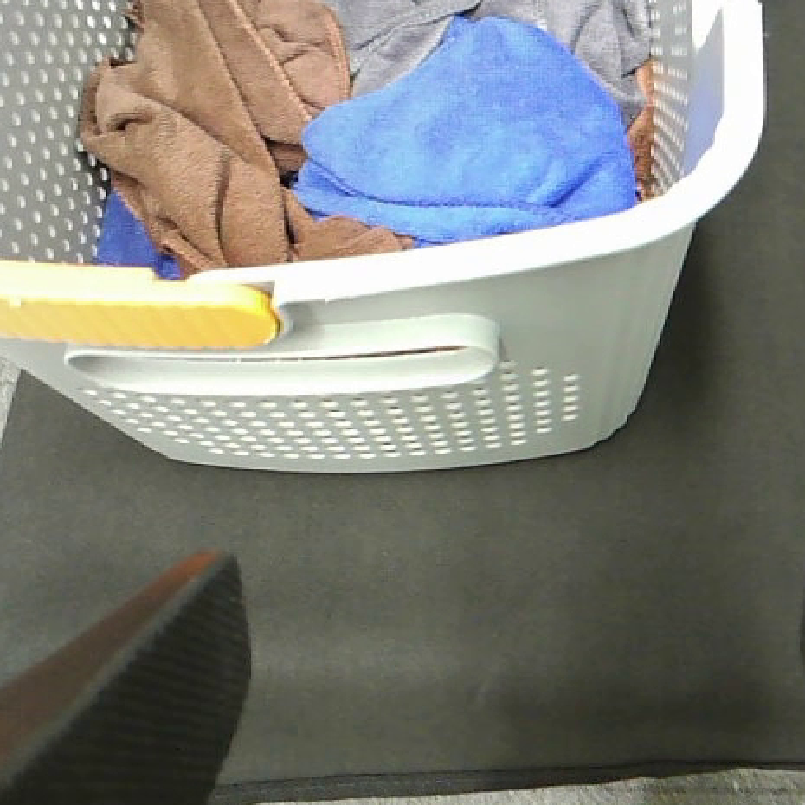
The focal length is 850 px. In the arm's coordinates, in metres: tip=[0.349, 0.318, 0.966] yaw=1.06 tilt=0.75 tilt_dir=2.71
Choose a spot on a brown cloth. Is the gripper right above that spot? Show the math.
Brown cloth: pixel (194, 125)
Spot straight below the gripper: (541, 680)
Error right in the picture: about -0.146 m
Error up in the picture: about 0.219 m
Picture right, in the arm's axes = (cos(yaw), sin(yaw)) = (cos(1.06), sin(1.06)) = (0.489, 0.872)
Picture up, in the arm's axes = (-sin(yaw), cos(yaw)) = (-0.872, 0.489)
Move = error right * picture right + error up * picture up = -0.146 * (0.489, 0.872) + 0.219 * (-0.872, 0.489) = (-0.262, -0.020) m
New position = tip + move = (0.349, 0.318) + (-0.262, -0.020) = (0.087, 0.298) m
Distance to move = sqrt((-0.262)^2 + (-0.020)^2) = 0.263 m
Lined up (within 0.02 m)? 0.263 >= 0.02, so no
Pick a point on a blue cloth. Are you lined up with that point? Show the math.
Blue cloth: pixel (497, 139)
Spot straight below the gripper: (541, 680)
Error right in the picture: about -0.017 m
Error up in the picture: about 0.215 m
Picture right, in the arm's axes = (cos(yaw), sin(yaw)) = (cos(1.06), sin(1.06)) = (0.489, 0.872)
Picture up, in the arm's axes = (-sin(yaw), cos(yaw)) = (-0.872, 0.489)
Move = error right * picture right + error up * picture up = -0.017 * (0.489, 0.872) + 0.215 * (-0.872, 0.489) = (-0.196, 0.090) m
New position = tip + move = (0.349, 0.318) + (-0.196, 0.090) = (0.153, 0.408) m
Distance to move = sqrt((-0.196)^2 + 0.090^2) = 0.216 m
Lined up (within 0.02 m)? 0.216 >= 0.02, so no
